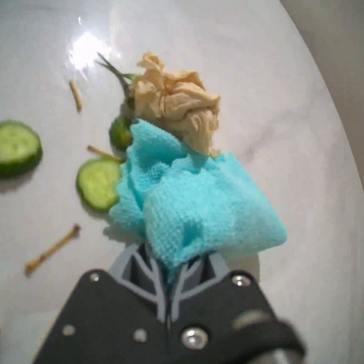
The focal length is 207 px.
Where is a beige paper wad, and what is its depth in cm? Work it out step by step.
Position in the image: (179, 98)
Opposite edges: (135, 76), (218, 124)
Span in pixels = √((218 - 135)² + (124 - 76)²) = 96 px
True span ≈ 5.6 cm
Depth = focal length × true span / span in pixels = 207 × 5.6 / 96 = 12.1 cm
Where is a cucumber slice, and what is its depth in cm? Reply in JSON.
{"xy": [98, 183], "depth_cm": 10.1}
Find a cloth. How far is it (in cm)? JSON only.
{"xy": [196, 206], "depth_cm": 9.0}
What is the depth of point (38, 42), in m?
0.11
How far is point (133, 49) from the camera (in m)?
0.15
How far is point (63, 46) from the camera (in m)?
0.11
